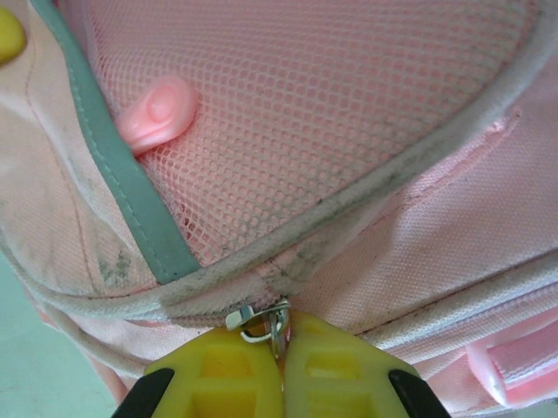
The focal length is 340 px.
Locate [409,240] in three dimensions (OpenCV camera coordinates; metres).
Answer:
(0.035, 0.008, 0.091)

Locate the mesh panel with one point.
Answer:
[349,131]

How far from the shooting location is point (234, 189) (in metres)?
0.078

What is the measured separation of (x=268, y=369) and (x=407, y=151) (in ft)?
0.167

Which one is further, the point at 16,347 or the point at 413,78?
the point at 16,347

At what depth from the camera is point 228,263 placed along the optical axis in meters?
0.075

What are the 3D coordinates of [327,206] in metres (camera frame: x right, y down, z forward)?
(0.011, 0.000, 0.073)

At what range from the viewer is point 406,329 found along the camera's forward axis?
0.295 ft

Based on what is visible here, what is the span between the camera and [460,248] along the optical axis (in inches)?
3.47

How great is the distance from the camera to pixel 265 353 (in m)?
0.070

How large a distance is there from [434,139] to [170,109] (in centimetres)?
5.9

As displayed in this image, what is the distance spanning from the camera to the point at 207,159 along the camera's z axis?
0.266 ft

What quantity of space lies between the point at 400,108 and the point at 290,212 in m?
0.032

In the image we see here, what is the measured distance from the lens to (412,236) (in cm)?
9.0

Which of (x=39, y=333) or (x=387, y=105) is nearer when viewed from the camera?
(x=387, y=105)

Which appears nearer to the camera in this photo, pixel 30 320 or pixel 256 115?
pixel 256 115

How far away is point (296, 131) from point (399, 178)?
0.024m

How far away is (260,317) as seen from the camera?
78 millimetres
